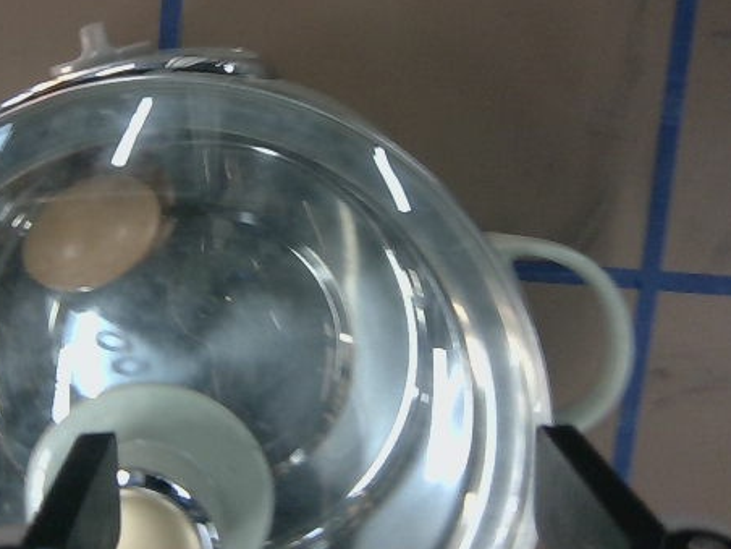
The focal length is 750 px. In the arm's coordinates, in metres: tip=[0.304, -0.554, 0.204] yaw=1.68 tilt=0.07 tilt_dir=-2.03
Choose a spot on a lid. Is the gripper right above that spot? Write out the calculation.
Lid: pixel (159, 258)
Where the gripper would land: (316, 296)
Error right in the image ≈ -0.063 m
Error up in the image ≈ 0.018 m
Image right, in the arm's axes = (cos(yaw), sin(yaw)) = (cos(1.68), sin(1.68)) = (-0.109, 0.994)
Image up, in the arm's axes = (-sin(yaw), cos(yaw)) = (-0.994, -0.109)
Move = error right · image right + error up · image up = -0.063 · (-0.109, 0.994) + 0.018 · (-0.994, -0.109) = (-0.011, -0.065) m
Goal = tip + move = (0.304, -0.554) + (-0.011, -0.065) = (0.293, -0.619) m
Length of the move = √((-0.011)² + (-0.065)²) = 0.066 m
Lined up (within 0.02 m)? 0.066 ≥ 0.02, so no
